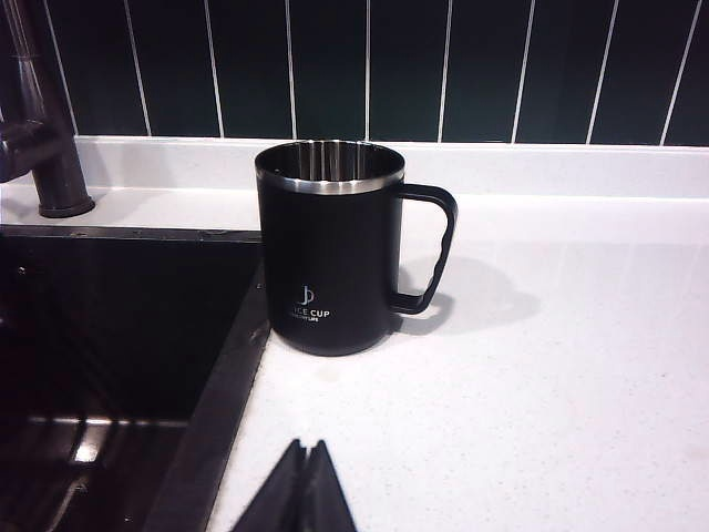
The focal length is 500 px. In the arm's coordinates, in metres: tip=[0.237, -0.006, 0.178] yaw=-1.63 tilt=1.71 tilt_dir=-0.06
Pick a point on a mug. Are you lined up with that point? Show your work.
Mug: at (330, 249)
Where the gripper would land if lowered straight down: below the picture
Gap right in the picture ≈ -0.010 m
Gap up in the picture ≈ 0.171 m
Picture right, in the arm's axes = (cos(yaw), sin(yaw)) = (cos(-1.63), sin(-1.63)) = (-0.059, -0.998)
Picture up, in the arm's axes = (-sin(yaw), cos(yaw)) = (0.998, -0.059)
Move = gap right · picture right + gap up · picture up = -0.010 · (-0.059, -0.998) + 0.171 · (0.998, -0.059) = (0.171, 0.000) m
Target = tip + move = (0.237, -0.006) + (0.171, 0.000) = (0.408, -0.006) m
Length of the move = √(0.171² + 0.000²) = 0.171 m
Lined up (within 0.02 m)? 0.171 ≥ 0.02, so no
